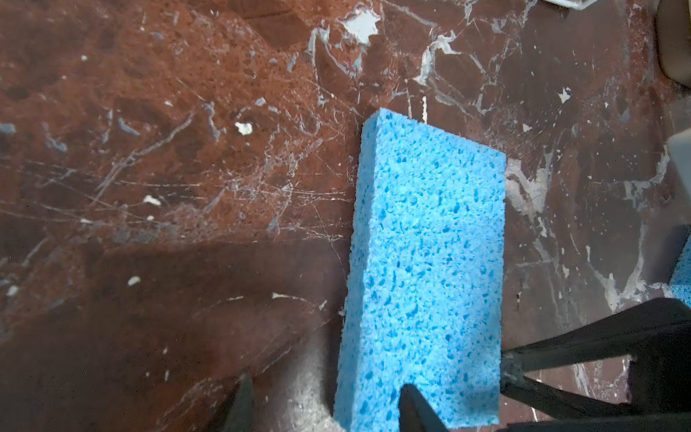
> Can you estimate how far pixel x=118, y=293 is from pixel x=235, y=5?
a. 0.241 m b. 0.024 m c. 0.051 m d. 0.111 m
d
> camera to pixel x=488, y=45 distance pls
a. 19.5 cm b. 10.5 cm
a
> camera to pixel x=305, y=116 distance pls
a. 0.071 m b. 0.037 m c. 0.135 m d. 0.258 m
c
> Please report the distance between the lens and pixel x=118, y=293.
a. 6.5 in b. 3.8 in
b
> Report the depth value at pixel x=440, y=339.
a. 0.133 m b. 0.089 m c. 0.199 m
a
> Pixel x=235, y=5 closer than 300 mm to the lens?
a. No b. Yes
b
